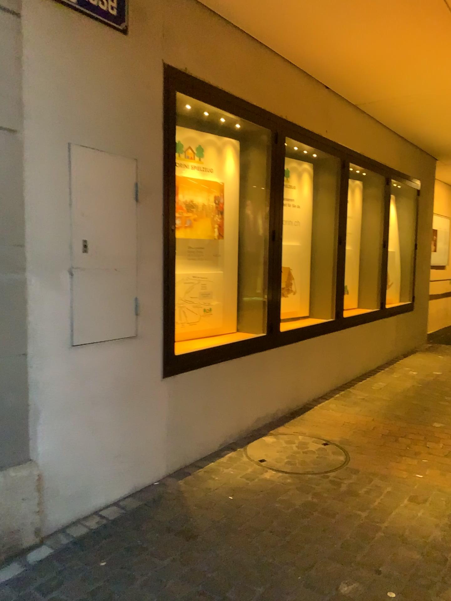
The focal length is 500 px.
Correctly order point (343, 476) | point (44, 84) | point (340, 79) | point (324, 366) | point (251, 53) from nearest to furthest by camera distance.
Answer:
1. point (44, 84)
2. point (343, 476)
3. point (251, 53)
4. point (340, 79)
5. point (324, 366)

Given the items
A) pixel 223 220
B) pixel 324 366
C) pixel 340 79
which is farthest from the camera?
pixel 324 366

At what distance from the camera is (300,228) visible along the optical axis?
4.54 metres

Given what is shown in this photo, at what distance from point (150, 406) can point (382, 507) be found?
1276 mm

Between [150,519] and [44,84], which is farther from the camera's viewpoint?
[150,519]

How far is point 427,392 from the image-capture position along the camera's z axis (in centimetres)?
442

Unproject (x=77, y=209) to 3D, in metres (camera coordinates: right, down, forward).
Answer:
(-0.65, -0.38, 2.21)

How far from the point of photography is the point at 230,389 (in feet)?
10.8

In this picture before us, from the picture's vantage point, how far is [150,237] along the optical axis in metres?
2.59

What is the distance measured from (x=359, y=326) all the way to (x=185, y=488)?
2909 mm

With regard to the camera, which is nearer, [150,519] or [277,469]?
[150,519]

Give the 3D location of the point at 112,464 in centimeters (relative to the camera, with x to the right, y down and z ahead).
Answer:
(-56, 85, 248)

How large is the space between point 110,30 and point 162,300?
1.32 metres

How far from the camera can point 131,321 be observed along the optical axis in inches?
99.8

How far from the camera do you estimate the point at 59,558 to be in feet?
6.57

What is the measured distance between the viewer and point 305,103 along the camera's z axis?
12.7ft

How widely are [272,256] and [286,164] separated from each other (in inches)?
49.6

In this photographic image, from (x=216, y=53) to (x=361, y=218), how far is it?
2556 mm

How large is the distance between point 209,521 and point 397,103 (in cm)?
382

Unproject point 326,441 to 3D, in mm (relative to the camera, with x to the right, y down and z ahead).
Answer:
(678, 981, 3318)

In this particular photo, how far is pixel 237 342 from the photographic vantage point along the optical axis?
132 inches

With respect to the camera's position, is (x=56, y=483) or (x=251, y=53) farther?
(x=251, y=53)

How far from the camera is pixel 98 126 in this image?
7.48ft
